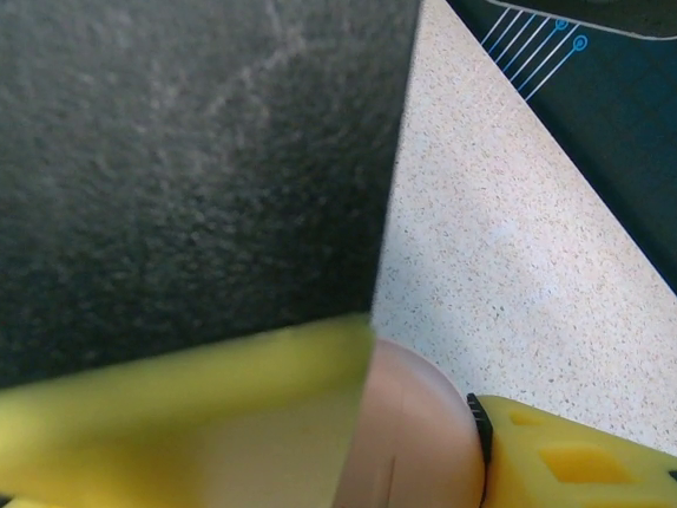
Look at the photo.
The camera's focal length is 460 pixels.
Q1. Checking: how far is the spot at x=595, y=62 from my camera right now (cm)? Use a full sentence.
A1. In camera coordinates, the spot at x=595, y=62 has a depth of 55.5 cm.

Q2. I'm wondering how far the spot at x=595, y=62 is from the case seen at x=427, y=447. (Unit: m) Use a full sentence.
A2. As the crow flies, the case seen at x=427, y=447 to the spot at x=595, y=62 is 0.626 m.

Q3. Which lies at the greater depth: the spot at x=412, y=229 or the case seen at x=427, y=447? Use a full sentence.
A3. Of the spot at x=412, y=229 and the case seen at x=427, y=447, the more distant from the viewpoint is the spot at x=412, y=229.

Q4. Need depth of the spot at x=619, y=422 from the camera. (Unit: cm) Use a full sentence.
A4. Relative to the camera, the spot at x=619, y=422 sits at a depth of 40.0 cm.

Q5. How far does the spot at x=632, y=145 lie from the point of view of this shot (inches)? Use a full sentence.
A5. In this image, the depth of the spot at x=632, y=145 is roughly 21.6 in.

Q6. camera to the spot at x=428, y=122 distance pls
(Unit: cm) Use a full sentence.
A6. The spot at x=428, y=122 appears at a camera distance of 50.7 cm.

